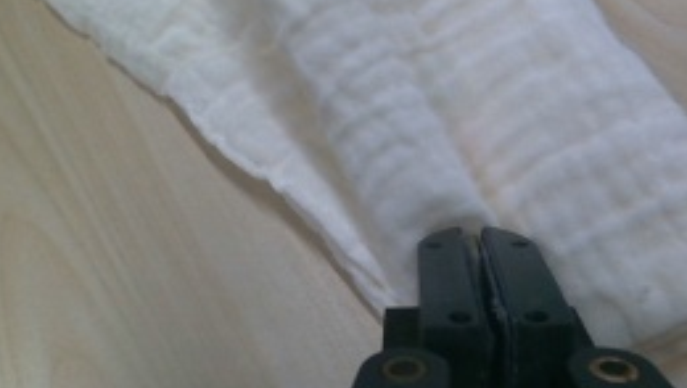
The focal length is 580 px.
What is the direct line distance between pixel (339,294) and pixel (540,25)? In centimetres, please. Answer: Pixel (540,25) lies at a distance from pixel (339,294) of about 7.0 cm.
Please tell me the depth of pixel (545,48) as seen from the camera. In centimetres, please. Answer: The z-distance from the camera to pixel (545,48) is 11.5 cm.
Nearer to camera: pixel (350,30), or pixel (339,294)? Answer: Checking pixel (350,30) against pixel (339,294), the one with less depth is pixel (339,294).
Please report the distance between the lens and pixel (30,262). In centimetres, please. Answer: Seen from the camera, pixel (30,262) lies at a depth of 14.7 cm.
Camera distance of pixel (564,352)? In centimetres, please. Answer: The estimated depth of pixel (564,352) from the camera is 7.1 cm.
